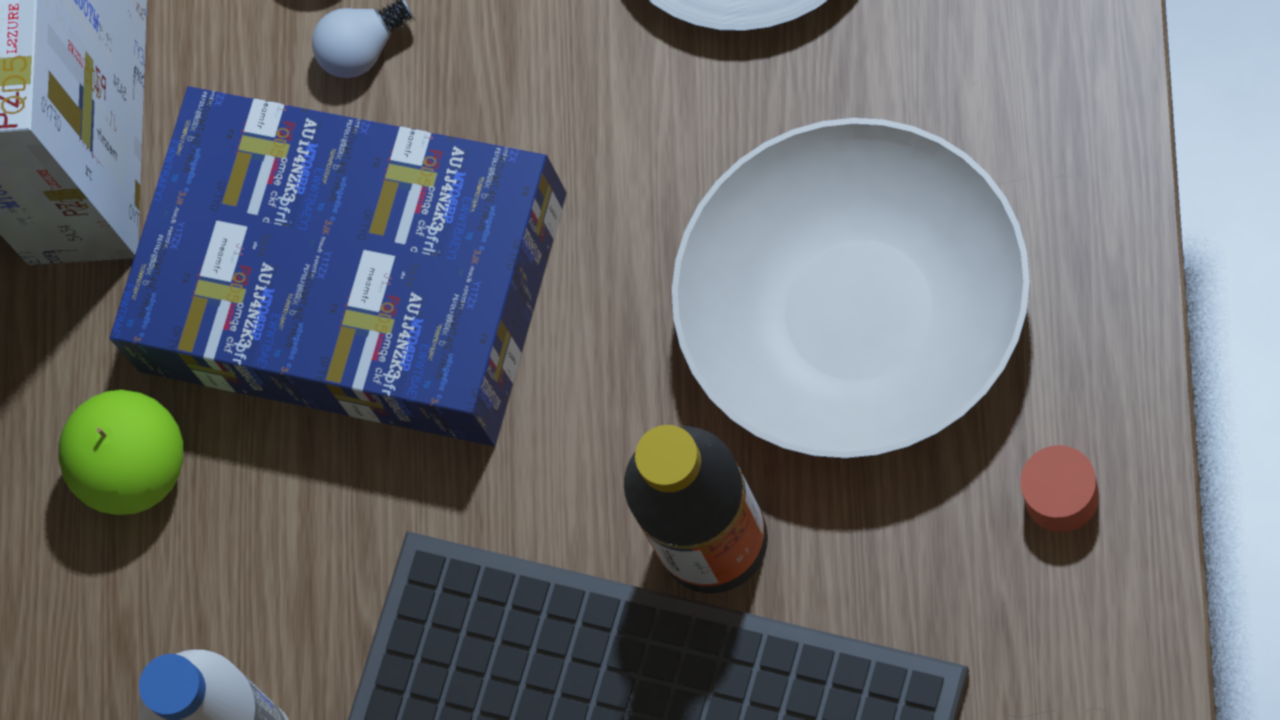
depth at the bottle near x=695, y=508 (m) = 2.02
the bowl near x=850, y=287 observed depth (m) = 2.16
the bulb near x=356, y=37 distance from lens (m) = 2.22
